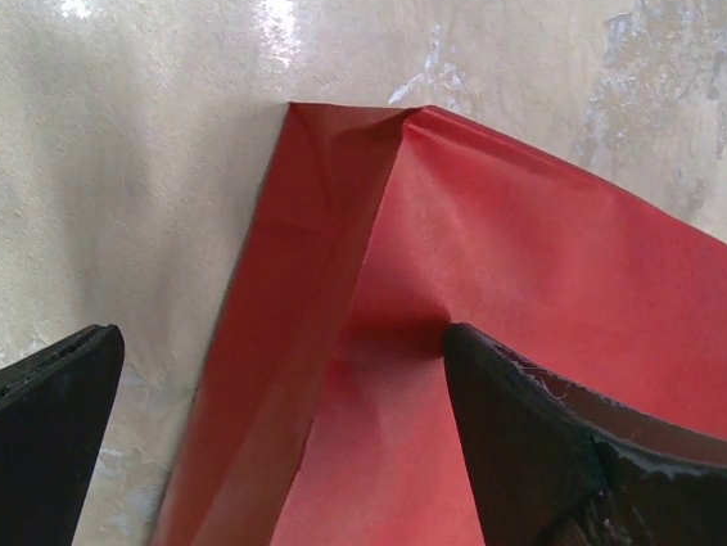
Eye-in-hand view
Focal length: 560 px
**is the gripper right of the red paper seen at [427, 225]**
no

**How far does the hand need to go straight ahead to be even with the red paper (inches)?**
0.5

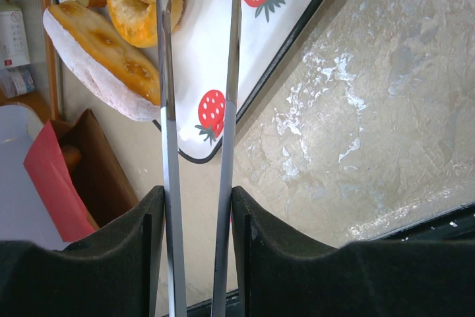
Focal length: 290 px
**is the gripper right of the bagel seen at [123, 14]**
yes

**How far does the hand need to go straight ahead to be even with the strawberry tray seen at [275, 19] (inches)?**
5.4

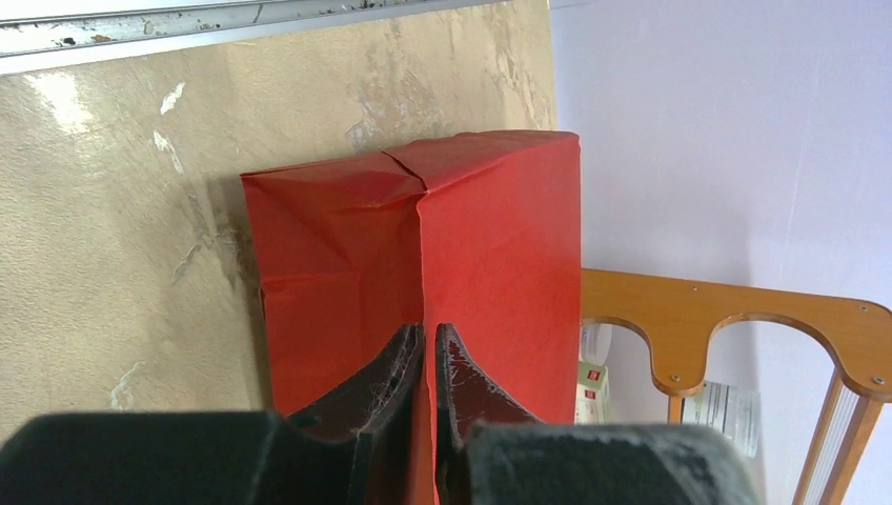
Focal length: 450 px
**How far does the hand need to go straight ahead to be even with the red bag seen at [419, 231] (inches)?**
1.2

